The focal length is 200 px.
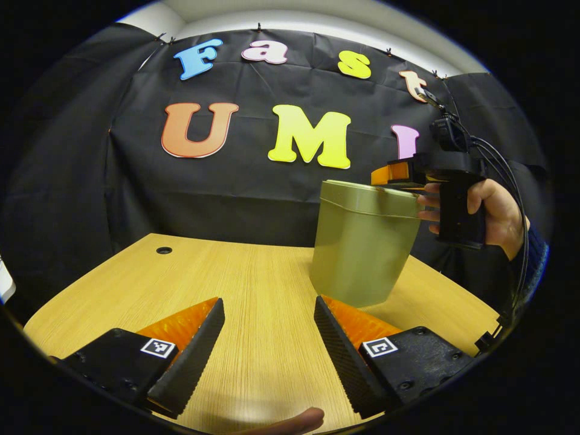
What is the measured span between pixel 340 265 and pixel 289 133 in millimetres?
591

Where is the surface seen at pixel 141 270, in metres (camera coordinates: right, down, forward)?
(-0.366, 0.150, 0.359)

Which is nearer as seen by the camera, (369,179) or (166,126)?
(166,126)

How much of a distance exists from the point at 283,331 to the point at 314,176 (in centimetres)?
61.8

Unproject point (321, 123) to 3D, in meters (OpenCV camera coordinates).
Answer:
(0.139, -0.440, 0.707)

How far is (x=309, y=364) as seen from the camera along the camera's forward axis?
21.1cm

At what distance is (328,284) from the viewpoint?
36.4 centimetres

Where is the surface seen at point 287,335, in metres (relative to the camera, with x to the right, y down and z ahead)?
(0.000, 0.229, 0.276)

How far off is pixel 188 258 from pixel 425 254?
1023 millimetres

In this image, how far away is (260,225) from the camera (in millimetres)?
704

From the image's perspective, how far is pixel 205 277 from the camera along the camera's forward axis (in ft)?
1.34

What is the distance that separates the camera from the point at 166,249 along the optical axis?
0.50 meters

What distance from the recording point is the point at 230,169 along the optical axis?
2.120ft

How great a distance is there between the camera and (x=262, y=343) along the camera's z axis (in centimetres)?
24.7

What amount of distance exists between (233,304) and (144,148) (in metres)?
0.69

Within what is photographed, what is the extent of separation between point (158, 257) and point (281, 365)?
1.488ft

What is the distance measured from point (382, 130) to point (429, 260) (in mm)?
769

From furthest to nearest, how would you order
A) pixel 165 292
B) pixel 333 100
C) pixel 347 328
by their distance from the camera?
pixel 333 100, pixel 165 292, pixel 347 328

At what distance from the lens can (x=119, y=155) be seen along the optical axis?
1.650 feet

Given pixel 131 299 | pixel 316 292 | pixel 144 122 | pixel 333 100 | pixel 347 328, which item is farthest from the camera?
pixel 333 100

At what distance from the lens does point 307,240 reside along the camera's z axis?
2.501 feet

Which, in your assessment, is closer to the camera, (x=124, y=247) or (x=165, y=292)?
(x=165, y=292)

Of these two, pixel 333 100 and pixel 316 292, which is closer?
pixel 316 292
